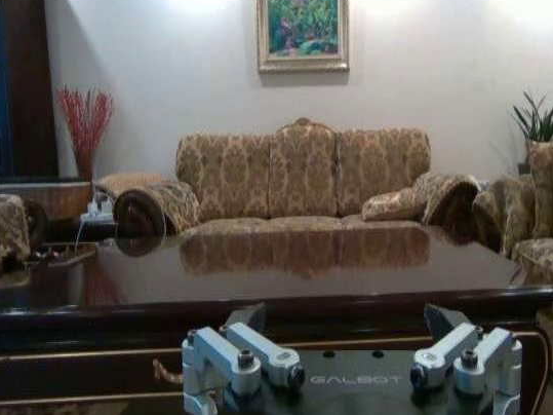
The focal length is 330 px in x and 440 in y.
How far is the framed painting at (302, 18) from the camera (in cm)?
279.8
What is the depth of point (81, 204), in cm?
229.4
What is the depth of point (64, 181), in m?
2.281
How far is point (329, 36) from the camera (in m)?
2.847
